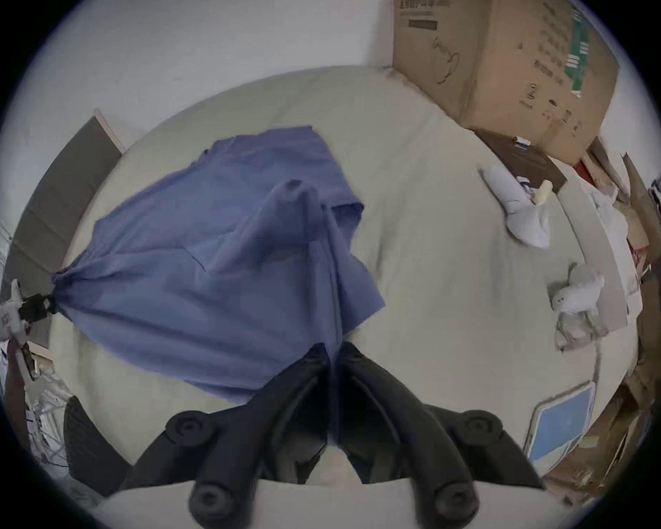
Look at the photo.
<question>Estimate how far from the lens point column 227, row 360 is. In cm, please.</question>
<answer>14.8</answer>
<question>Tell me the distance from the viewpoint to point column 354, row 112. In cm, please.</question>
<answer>30.9</answer>
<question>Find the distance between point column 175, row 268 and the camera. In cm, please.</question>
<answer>18.9</answer>
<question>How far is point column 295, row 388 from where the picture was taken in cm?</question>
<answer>6.7</answer>
